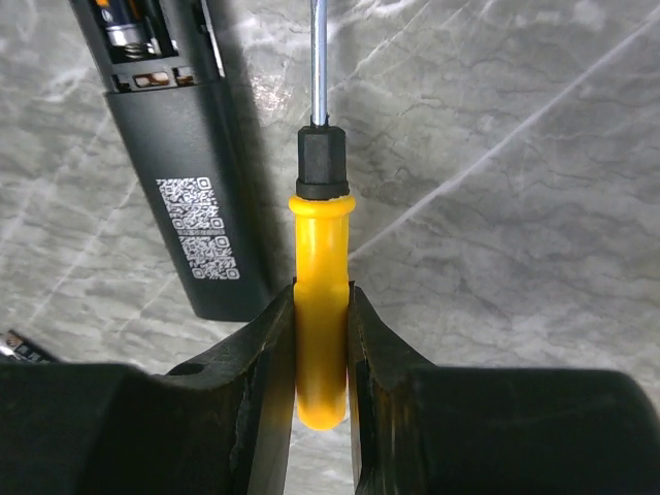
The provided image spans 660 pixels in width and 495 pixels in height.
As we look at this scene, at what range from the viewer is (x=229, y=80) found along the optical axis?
123mm

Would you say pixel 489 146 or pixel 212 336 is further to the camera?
pixel 212 336

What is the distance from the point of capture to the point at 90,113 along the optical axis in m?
0.137

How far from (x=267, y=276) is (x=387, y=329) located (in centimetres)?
6.7

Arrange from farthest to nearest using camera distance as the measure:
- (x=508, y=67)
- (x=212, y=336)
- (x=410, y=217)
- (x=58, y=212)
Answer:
(x=212, y=336) > (x=58, y=212) > (x=410, y=217) > (x=508, y=67)

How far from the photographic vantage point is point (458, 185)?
5.15 inches

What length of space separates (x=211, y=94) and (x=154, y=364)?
15.8 centimetres

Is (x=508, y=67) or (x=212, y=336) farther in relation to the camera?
(x=212, y=336)

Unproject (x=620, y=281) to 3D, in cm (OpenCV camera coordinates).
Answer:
(10.0, 1.3, 14.2)

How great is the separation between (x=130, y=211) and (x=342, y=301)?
0.096 metres

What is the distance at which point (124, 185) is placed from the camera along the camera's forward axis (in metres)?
0.152

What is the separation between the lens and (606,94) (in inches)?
4.31

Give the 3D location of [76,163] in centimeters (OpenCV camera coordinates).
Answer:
(-9.7, -3.0, 14.9)

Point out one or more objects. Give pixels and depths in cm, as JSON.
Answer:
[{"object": "yellow-handled screwdriver", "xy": [322, 268], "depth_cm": 11.3}, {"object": "remote", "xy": [180, 175], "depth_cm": 12.9}]

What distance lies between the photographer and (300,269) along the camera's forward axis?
0.116 metres

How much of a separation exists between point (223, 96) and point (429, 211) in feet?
0.245

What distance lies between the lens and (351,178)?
0.136m

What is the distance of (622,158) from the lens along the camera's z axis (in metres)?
0.118
